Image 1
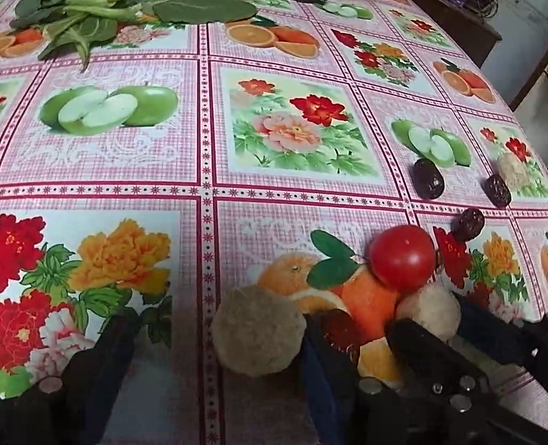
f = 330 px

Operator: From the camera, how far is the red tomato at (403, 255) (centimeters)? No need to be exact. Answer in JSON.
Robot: {"result_cm": 14}
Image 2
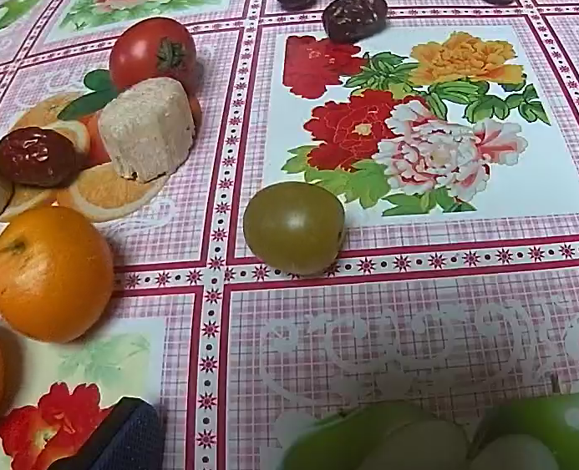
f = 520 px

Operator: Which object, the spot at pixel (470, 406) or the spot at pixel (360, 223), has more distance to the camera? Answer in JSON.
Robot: {"result": "spot at pixel (360, 223)"}
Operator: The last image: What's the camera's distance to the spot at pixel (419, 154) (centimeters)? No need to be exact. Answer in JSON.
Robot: {"result_cm": 15}
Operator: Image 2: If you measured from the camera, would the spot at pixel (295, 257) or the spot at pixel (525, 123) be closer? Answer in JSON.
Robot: {"result": "spot at pixel (295, 257)"}
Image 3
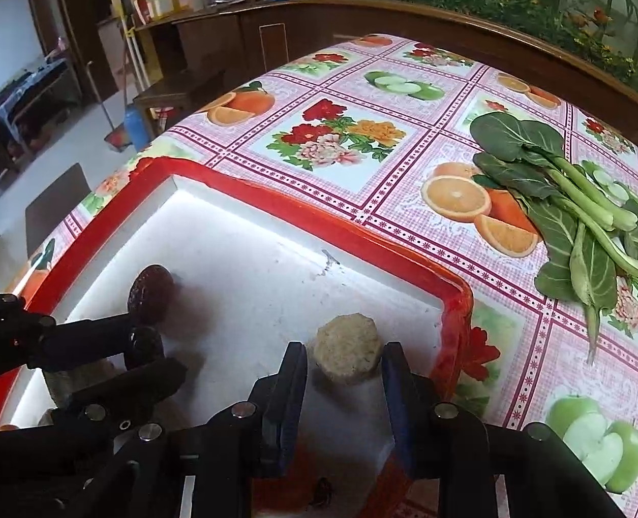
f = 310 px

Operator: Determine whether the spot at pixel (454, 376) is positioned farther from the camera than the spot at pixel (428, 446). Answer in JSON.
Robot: {"result": true}
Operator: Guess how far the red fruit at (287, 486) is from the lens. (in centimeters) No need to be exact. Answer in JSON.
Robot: {"result_cm": 9}
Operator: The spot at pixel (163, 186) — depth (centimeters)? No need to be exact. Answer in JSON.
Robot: {"result_cm": 19}
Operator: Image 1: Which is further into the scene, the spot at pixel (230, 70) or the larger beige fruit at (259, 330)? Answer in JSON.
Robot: {"result": "spot at pixel (230, 70)"}
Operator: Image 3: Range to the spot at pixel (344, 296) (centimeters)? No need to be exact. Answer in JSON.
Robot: {"result_cm": 15}
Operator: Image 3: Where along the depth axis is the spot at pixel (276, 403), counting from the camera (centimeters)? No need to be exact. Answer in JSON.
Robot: {"result_cm": 8}
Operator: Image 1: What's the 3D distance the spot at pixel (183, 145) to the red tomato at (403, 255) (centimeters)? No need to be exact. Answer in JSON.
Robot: {"result_cm": 12}
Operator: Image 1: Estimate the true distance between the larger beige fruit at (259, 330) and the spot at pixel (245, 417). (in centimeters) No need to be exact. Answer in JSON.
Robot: {"result_cm": 4}
